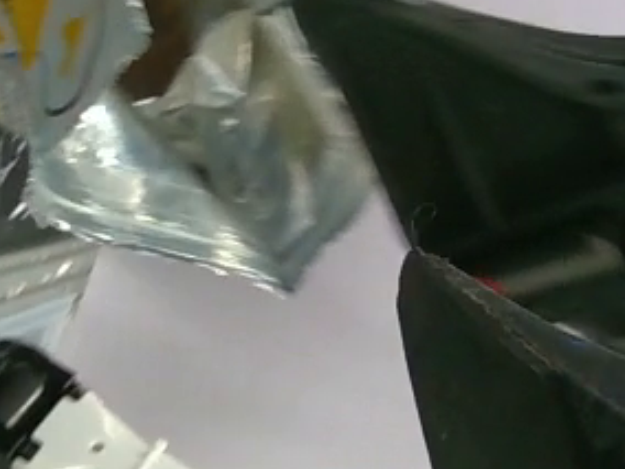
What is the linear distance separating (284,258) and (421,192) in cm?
8.1

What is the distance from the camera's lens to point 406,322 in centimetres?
15.0

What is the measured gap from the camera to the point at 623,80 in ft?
0.709

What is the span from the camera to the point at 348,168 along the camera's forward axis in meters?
0.289

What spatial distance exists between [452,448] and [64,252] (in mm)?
705

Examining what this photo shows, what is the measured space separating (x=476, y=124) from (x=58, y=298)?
25.85 inches

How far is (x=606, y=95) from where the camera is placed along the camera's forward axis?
0.691 feet

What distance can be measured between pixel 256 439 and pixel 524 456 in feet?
2.457

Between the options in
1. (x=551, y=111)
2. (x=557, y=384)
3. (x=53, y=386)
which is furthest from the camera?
(x=53, y=386)

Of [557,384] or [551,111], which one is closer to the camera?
[557,384]

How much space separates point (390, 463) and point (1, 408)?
394 mm

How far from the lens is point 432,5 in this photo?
0.229 meters

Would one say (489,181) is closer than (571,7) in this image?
Yes

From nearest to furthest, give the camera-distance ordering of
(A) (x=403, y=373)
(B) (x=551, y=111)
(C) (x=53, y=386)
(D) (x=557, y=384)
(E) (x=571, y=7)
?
(D) (x=557, y=384) < (B) (x=551, y=111) < (C) (x=53, y=386) < (E) (x=571, y=7) < (A) (x=403, y=373)

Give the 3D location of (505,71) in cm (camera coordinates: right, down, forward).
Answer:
(4.7, -4.0, 21.8)

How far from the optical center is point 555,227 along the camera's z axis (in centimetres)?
22.5

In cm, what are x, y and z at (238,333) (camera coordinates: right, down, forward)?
(-7.0, 9.2, 81.4)

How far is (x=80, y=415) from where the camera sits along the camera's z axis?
0.521 metres

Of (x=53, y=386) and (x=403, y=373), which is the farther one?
(x=403, y=373)

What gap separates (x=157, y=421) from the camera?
0.848 m

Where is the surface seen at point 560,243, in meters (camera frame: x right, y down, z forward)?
(0.060, 0.002, 0.222)

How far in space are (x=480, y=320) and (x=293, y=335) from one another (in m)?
0.691

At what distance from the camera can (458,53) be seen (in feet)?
0.725
